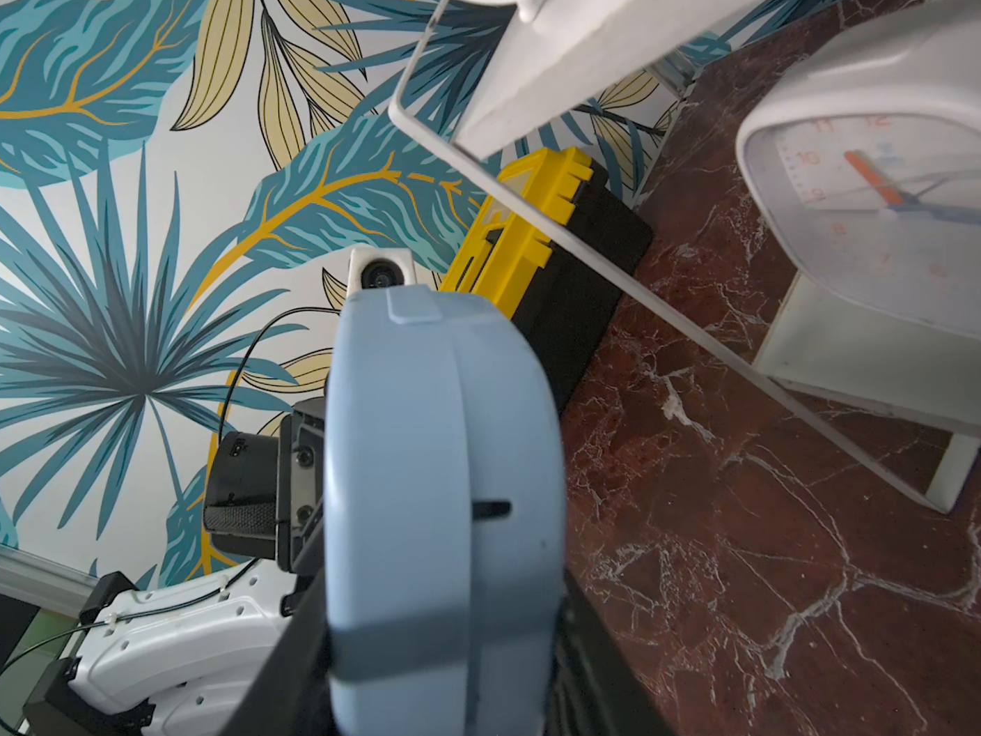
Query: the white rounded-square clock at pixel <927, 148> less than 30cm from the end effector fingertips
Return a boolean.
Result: True
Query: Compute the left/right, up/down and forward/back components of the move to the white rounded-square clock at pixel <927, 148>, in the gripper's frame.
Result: 13.0cm to the right, 7.0cm up, 7.1cm forward
